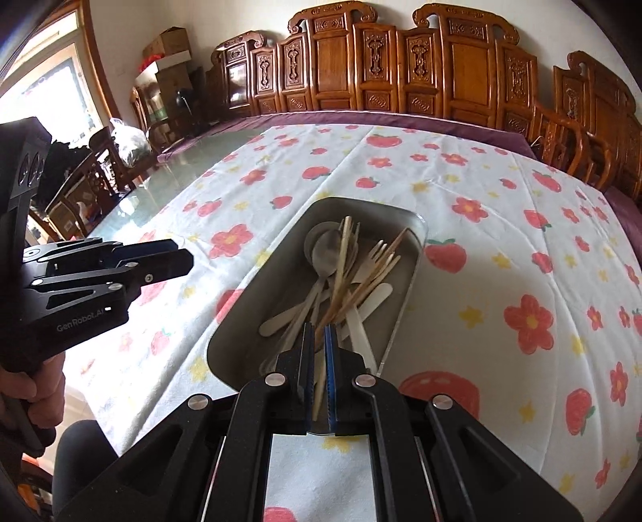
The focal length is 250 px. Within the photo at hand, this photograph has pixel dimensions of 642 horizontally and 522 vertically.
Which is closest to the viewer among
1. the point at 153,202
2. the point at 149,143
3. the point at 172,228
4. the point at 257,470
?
the point at 257,470

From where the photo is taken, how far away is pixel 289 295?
0.25 m

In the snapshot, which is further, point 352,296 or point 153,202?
point 153,202

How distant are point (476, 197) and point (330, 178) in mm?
240

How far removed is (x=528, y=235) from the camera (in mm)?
249

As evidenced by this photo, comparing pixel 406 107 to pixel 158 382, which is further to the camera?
pixel 406 107

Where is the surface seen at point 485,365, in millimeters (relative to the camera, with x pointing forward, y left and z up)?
(169, -145, -83)

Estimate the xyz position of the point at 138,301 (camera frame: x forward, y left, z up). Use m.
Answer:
(0.287, 0.262, -0.044)

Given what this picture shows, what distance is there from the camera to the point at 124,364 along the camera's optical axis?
221mm

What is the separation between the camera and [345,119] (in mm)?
961

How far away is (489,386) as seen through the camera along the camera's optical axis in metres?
0.16

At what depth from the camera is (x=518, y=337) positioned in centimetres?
17.5

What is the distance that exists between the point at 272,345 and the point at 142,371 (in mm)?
168

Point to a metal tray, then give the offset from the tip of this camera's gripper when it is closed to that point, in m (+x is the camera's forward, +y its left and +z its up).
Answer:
(257,281), offset (0.076, 0.054, 0.027)

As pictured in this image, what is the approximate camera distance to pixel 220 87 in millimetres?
1337

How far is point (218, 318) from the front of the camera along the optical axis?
0.25 meters

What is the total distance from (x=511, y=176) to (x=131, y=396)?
685 mm

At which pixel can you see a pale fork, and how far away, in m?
(375,251), 0.246 m

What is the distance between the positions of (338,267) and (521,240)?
0.25 meters
